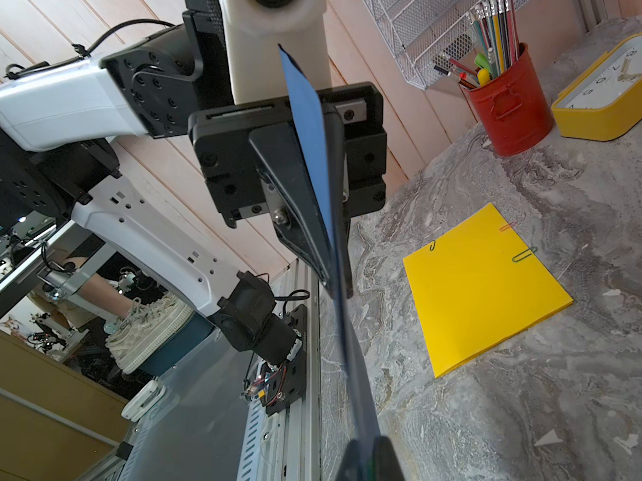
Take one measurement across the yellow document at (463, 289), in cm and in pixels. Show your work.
Actual size ≈ 15.2 cm
Edges: (418, 315), (532, 252)
Apparent size = √((532 − 418)² + (315 − 252)²) = 130 px
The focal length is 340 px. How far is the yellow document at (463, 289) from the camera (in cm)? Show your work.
Distance = focal length × actual size / apparent size = 340 × 15.2 / 130 = 39.8 cm
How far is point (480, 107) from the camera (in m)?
0.51
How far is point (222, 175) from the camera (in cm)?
17.4
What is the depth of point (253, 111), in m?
0.16
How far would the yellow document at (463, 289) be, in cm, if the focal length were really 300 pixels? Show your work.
Distance = focal length × actual size / apparent size = 300 × 15.2 / 130 = 35.1 cm
